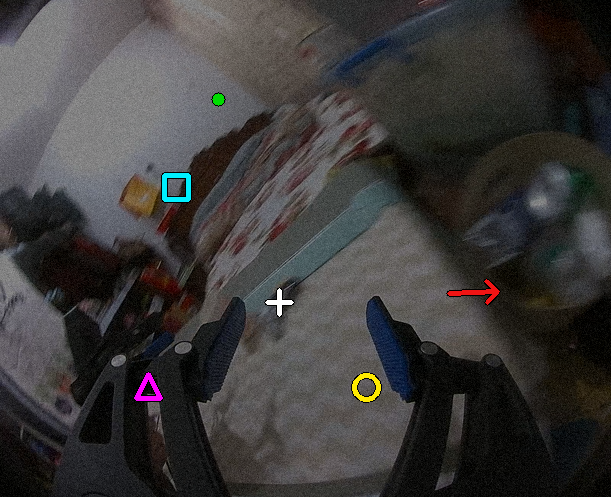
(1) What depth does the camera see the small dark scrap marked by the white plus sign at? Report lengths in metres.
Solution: 0.34 m.
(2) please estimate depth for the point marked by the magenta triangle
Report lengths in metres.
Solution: 0.06 m.
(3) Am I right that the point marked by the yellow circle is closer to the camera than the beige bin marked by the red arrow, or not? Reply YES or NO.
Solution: NO.
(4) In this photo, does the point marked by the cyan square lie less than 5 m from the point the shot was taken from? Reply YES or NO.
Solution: YES.
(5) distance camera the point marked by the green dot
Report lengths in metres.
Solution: 2.05 m.
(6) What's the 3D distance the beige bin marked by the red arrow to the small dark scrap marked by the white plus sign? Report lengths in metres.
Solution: 0.28 m.
